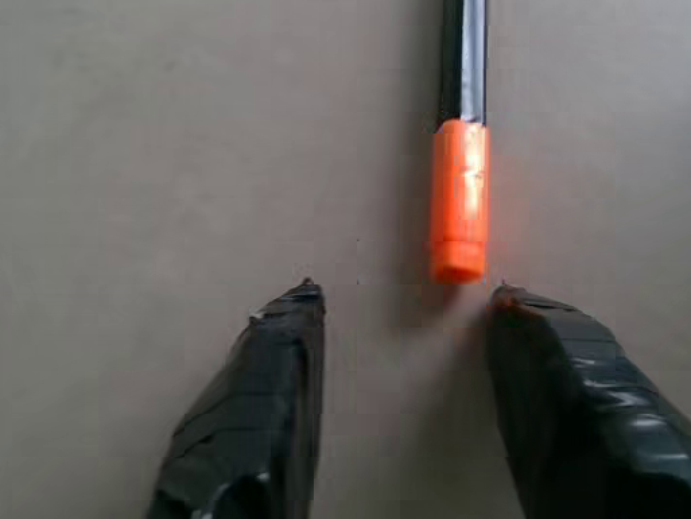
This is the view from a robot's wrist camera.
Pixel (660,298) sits 9.1 centimetres from the camera.
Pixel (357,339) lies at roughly 9.8 centimetres from the camera.
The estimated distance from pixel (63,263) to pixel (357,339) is 6.4 centimetres.
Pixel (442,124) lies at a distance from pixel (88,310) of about 7.9 centimetres.
